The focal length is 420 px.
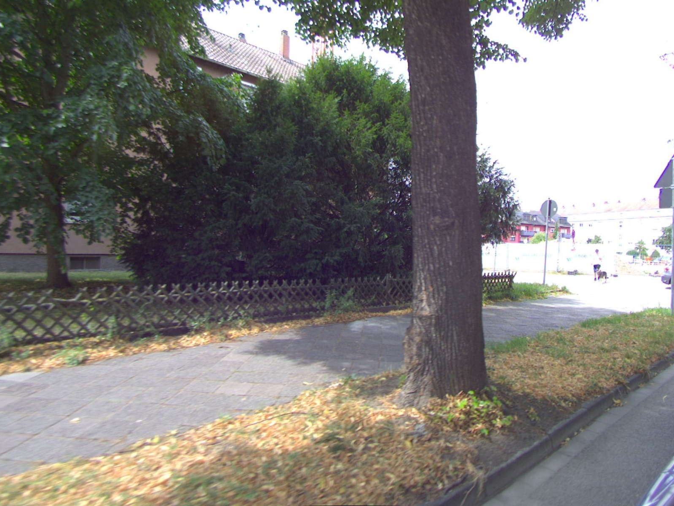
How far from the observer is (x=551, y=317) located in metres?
8.40

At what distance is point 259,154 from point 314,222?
1.76 m

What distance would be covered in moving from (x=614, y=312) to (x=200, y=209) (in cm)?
942

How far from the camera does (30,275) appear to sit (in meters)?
12.8

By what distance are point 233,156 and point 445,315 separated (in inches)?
211

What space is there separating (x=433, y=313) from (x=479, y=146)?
5.30 metres

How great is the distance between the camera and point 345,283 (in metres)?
7.82

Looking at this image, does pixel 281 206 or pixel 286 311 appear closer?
pixel 286 311

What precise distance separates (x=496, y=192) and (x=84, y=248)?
14.8m

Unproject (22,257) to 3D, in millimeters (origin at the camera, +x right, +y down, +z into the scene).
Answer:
(-10982, 124, 15055)

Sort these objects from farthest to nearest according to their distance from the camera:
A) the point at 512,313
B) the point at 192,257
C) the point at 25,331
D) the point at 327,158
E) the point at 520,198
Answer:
the point at 520,198
the point at 327,158
the point at 512,313
the point at 192,257
the point at 25,331

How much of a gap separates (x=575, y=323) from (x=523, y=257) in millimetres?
24003

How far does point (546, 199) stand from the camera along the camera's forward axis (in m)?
14.0

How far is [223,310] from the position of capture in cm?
719

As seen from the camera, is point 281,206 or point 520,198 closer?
point 281,206

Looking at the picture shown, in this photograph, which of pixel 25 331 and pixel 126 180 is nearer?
pixel 25 331

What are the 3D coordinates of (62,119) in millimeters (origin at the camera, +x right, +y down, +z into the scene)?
(-3895, -1816, 6065)

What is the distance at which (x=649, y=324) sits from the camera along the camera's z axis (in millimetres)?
7640

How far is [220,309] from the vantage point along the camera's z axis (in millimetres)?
7259

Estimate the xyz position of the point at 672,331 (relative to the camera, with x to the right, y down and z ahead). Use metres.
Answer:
(5.60, 1.26, 6.79)

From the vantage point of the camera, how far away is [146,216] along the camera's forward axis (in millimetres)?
11025

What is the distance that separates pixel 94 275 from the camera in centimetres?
1352

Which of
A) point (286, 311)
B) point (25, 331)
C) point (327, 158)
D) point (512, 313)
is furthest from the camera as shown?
point (327, 158)
